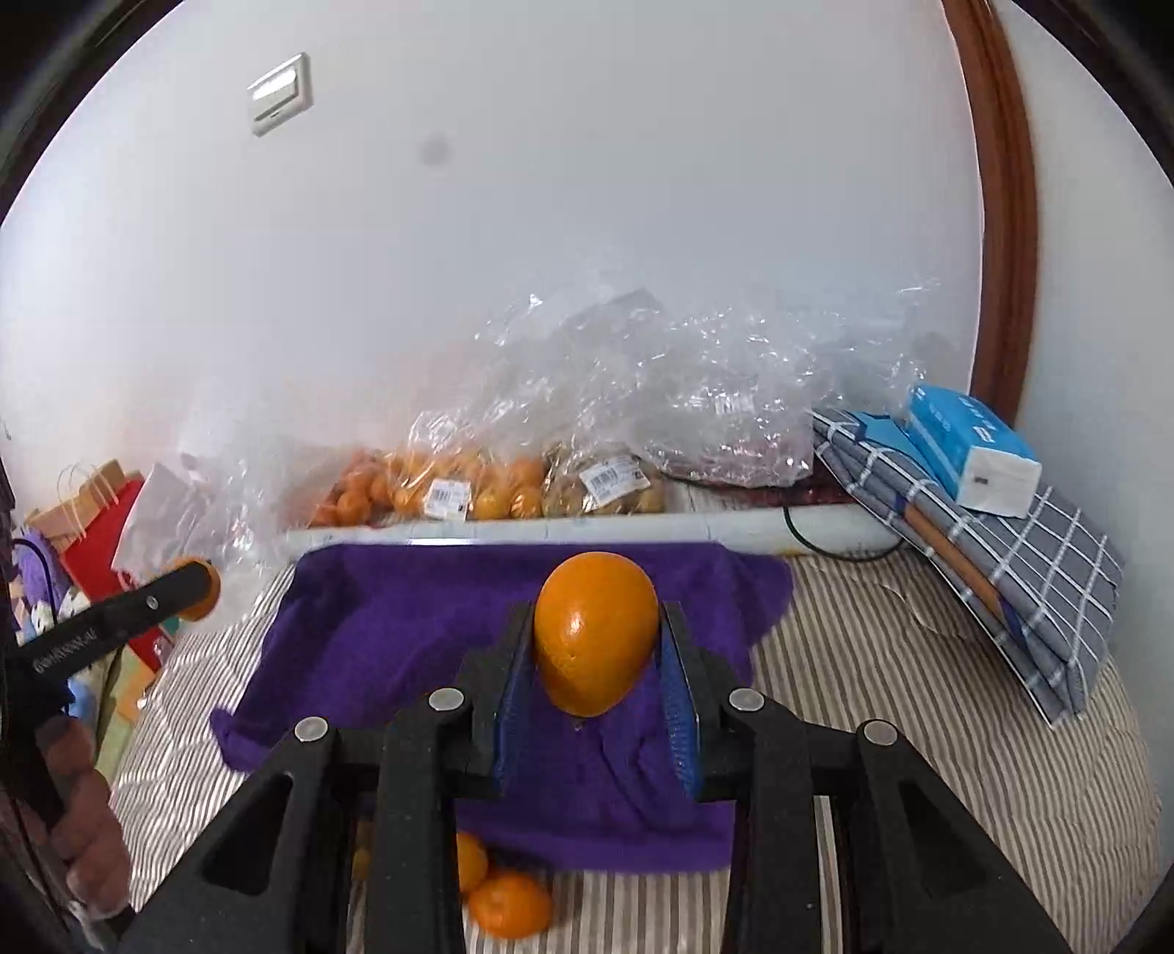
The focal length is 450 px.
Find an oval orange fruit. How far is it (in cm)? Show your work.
Position in the image: (596, 610)
Edges: (534, 634), (657, 634)
Apparent size = 657 - 534 = 123 px
Physical size ≈ 2.9 cm
Distance from the camera = focal length × physical size / apparent size = 450 × 2.9 / 123 = 10.6 cm
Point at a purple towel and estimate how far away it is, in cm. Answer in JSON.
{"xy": [373, 627], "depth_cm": 32.2}
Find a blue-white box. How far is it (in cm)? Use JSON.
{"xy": [976, 472], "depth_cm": 26.3}
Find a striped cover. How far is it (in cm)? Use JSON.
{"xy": [870, 637], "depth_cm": 26.0}
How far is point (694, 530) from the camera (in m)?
0.33
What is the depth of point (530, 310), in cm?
41.8
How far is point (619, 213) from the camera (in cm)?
36.4
